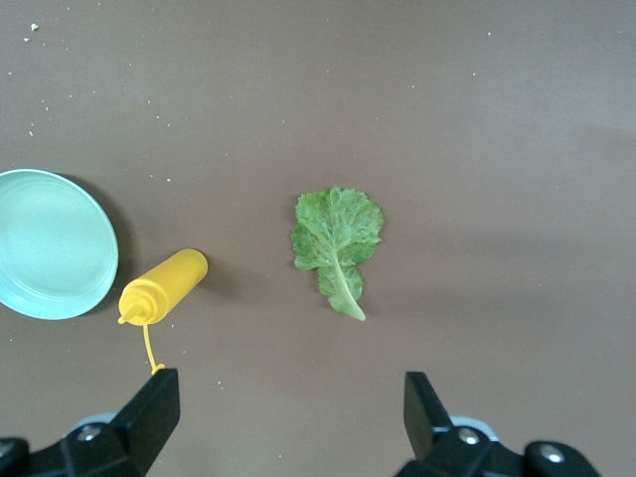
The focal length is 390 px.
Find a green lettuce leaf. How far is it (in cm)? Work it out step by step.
Location: (336, 238)
Edges: (323, 295), (345, 189)
Size in pixels = sqrt((345 - 323)^2 + (295 - 189)^2) = 108 px
True size ≈ 13.9 cm
Distance from the camera = focal length * true size / size in pixels = 390 * 13.9 / 108 = 50.2 cm
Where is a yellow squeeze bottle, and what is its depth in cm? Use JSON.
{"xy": [163, 286], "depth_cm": 38.3}
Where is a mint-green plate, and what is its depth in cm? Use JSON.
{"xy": [51, 244], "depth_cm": 51.1}
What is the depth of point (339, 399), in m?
0.56
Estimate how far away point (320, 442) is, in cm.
57.8
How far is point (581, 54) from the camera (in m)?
0.45
